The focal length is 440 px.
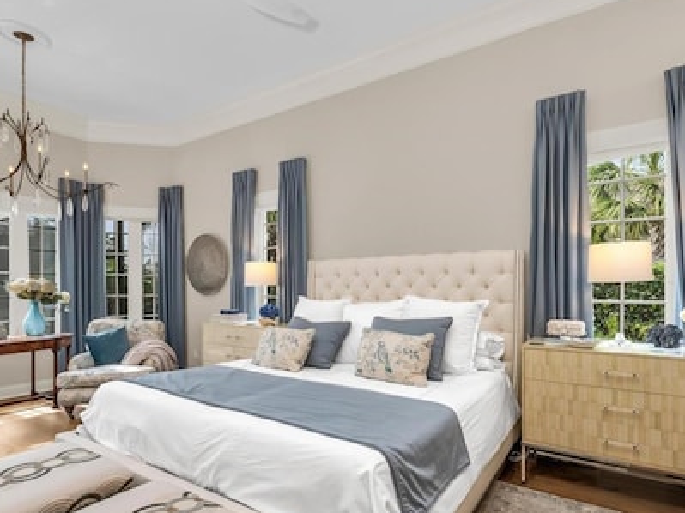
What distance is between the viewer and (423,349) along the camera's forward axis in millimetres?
2625

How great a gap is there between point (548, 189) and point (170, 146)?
4.84 m

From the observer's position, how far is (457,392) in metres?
2.37

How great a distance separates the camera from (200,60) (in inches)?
166

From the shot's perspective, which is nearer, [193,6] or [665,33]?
[665,33]

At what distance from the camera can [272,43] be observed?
3.94 meters

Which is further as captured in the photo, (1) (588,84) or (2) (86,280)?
(2) (86,280)

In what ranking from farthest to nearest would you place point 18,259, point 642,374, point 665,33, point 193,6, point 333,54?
1. point 18,259
2. point 333,54
3. point 193,6
4. point 665,33
5. point 642,374

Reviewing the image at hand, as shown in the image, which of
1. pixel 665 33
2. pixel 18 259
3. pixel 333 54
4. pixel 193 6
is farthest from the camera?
pixel 18 259

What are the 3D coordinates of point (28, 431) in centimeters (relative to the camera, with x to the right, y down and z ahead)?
(-275, 155, 384)

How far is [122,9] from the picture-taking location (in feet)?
11.4

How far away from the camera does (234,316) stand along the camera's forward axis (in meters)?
4.90

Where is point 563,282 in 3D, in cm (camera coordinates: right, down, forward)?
(155, 19, 300)

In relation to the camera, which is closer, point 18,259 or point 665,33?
point 665,33

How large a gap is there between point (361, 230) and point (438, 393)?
212cm

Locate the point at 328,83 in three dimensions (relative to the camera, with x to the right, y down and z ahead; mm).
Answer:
(-124, -1685, 4441)

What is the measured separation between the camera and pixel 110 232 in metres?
5.86

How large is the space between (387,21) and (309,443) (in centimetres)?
326

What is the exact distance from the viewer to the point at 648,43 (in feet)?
9.48

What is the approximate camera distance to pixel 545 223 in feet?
10.2

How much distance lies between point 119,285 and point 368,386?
459 centimetres

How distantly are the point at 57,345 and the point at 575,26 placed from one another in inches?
216

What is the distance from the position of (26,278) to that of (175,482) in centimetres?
410
